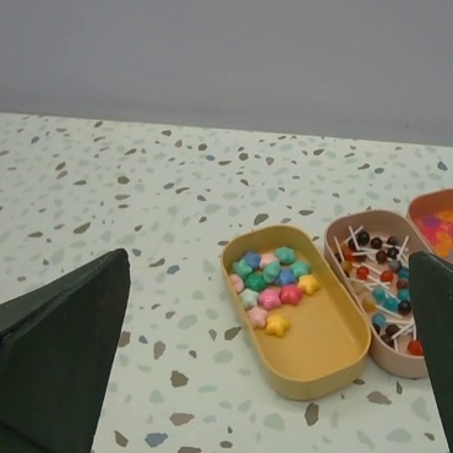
> For alignment with the yellow tray at 309,363, would you move the gripper left or right? Tell me briefly.
Right, judging by the image.
> Estimate how much forward motion is left before the fingertips come level with the yellow tray at 309,363. Tell me briefly.
Estimated 3.7 inches.
